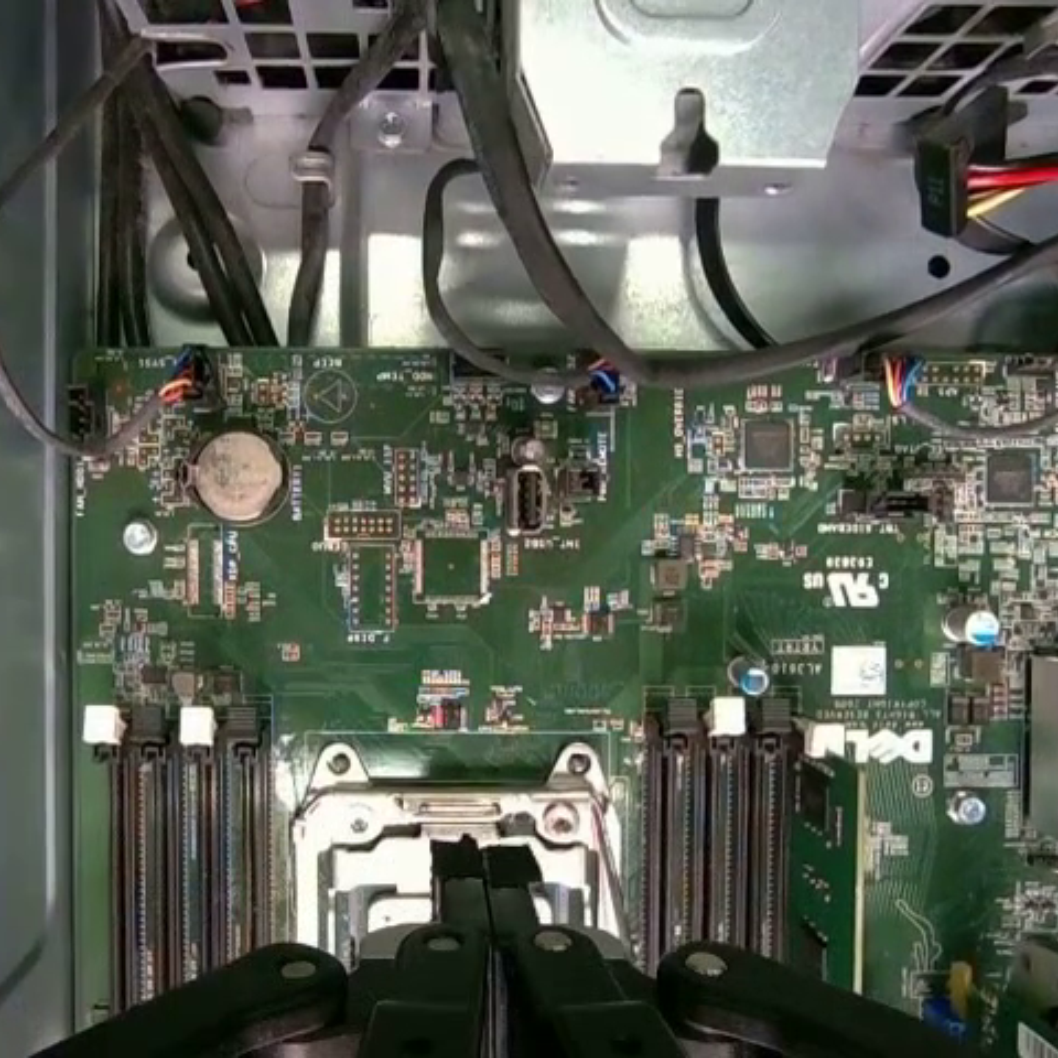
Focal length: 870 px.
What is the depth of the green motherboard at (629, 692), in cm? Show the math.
Actual size ≈ 22.6 cm
Edge pixels: (73, 680), (1027, 701)
Size in pixels = √((1027 − 73)² + (701 − 680)²) = 954 px
Distance from the camera = focal length × actual size ÷ size in pixels = 870 × 22.6 ÷ 954 = 20.6 cm
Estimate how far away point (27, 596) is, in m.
0.188
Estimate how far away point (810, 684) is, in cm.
20.5
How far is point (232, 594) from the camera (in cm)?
20.3
